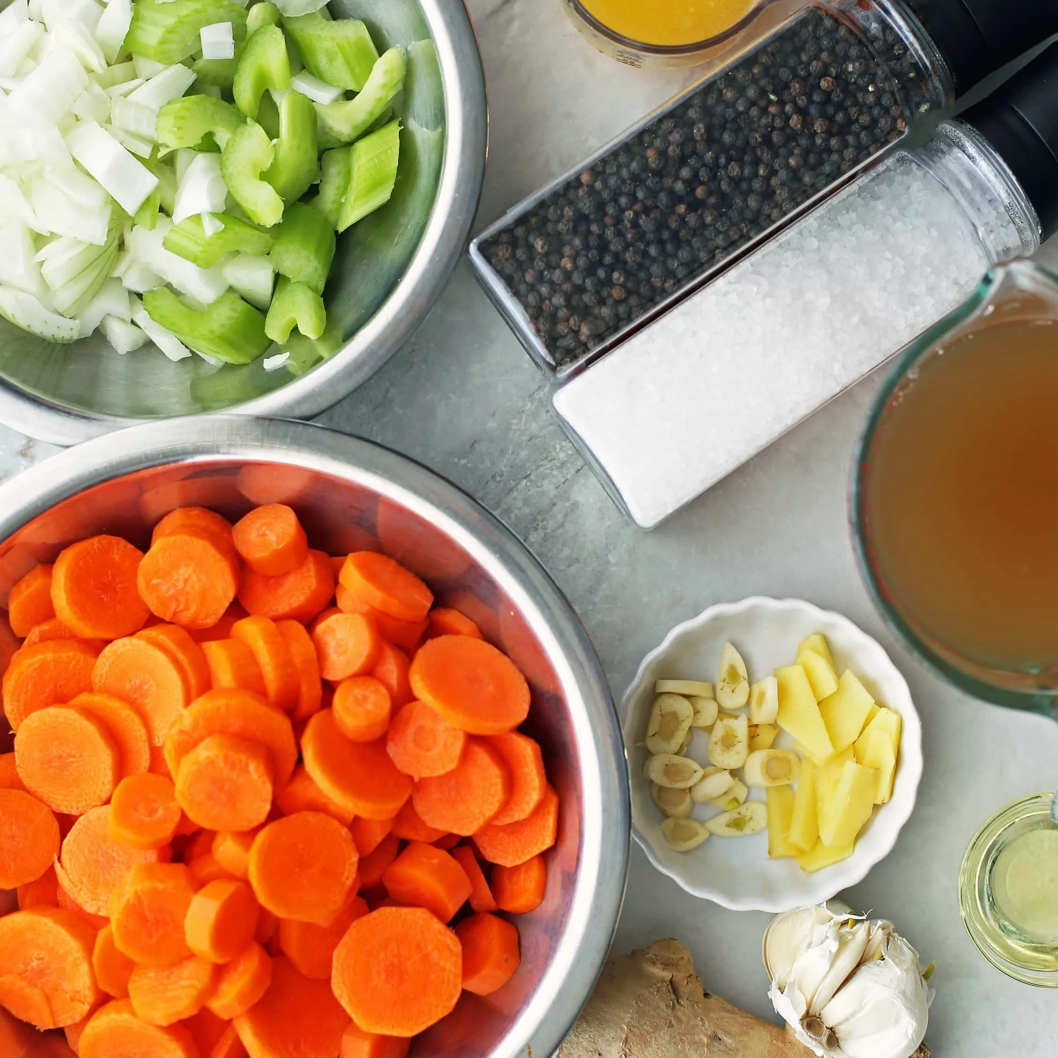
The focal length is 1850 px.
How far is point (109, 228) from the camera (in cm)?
53.1
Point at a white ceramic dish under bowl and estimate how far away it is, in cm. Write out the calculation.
Pixel: (762, 655)
Edge pixels: (766, 909), (769, 599)
Size in pixels = sqrt((769 - 766)^2 + (909 - 599)^2) = 310 px
Real size: about 9.4 cm
Distance = focal length * real size / size in pixels = 1850 * 9.4 / 310 = 56.1 cm
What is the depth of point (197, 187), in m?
0.522
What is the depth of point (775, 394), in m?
0.543
